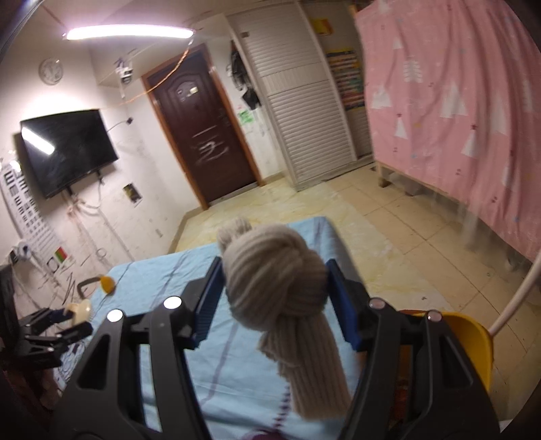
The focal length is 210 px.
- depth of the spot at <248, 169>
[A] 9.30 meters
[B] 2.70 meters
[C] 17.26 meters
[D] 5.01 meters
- [B]
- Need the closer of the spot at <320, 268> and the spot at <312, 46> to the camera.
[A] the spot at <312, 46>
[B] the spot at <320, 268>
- [B]
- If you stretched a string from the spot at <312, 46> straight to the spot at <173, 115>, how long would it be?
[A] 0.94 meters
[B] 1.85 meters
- [B]
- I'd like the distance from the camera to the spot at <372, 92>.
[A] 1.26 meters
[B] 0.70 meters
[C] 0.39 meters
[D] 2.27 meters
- [A]
